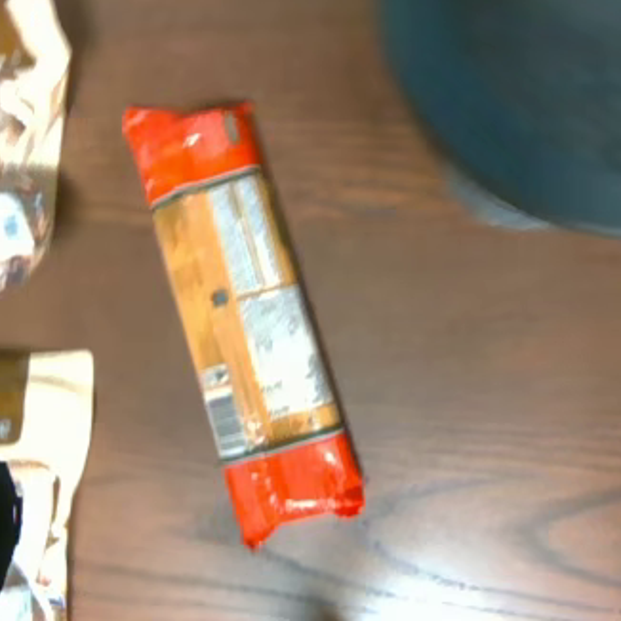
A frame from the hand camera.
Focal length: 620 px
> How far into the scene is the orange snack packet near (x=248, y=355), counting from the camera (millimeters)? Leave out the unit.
406
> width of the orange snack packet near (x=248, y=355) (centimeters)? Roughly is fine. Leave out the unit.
9
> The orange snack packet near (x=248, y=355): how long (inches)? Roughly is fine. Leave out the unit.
11
